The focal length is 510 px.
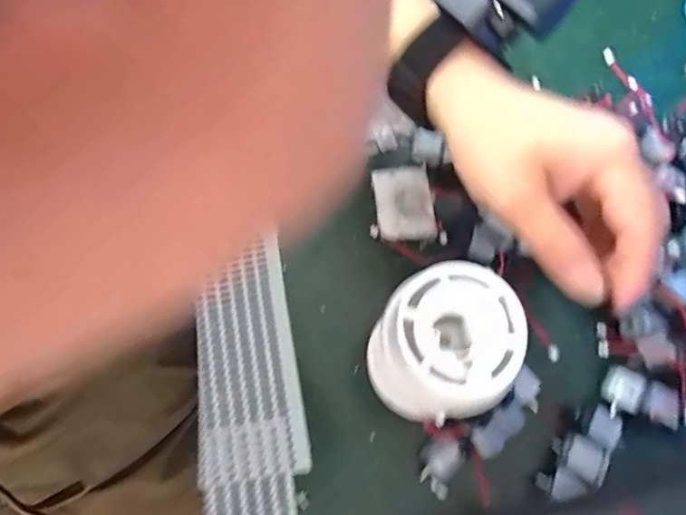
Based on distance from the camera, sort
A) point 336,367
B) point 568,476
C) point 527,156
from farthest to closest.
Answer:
point 336,367
point 568,476
point 527,156

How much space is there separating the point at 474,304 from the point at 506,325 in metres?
0.016

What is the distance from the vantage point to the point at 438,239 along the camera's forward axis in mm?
321

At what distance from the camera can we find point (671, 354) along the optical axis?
0.279 metres

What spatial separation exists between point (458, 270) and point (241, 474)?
15.4cm

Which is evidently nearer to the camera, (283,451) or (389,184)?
(283,451)

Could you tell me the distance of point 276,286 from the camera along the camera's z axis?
30.4 cm

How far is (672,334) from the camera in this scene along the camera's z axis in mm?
284

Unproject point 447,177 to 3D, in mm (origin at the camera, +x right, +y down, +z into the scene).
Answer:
(66, -51, 326)

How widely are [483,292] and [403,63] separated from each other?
0.372 ft

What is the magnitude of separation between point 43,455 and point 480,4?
0.341m

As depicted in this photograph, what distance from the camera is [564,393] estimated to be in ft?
0.933

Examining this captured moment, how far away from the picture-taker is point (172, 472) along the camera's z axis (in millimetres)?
402

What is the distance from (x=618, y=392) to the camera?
0.276m

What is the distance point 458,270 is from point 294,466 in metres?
0.137

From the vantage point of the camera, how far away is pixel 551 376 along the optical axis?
0.288 metres

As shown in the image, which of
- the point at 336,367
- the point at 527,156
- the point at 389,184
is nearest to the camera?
the point at 527,156

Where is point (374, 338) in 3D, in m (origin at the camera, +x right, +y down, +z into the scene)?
(0.018, 0.045, 0.287)

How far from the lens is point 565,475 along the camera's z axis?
0.868 feet

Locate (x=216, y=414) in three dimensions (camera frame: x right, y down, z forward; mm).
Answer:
(-68, 84, 274)

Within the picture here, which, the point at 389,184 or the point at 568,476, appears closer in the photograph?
the point at 568,476

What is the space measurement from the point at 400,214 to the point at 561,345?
0.395ft

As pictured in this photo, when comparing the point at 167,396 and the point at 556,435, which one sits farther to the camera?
the point at 167,396
